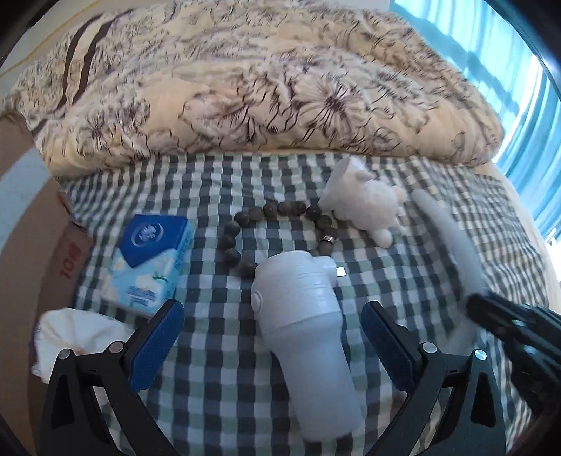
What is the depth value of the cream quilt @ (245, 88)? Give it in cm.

17.7cm.

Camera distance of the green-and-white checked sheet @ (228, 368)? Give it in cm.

10.7cm.

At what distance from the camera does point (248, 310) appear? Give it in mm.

128mm.

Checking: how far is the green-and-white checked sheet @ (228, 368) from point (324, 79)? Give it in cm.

27.1cm.

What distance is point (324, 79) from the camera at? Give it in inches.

7.1in.

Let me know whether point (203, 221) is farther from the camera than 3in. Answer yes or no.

Yes.

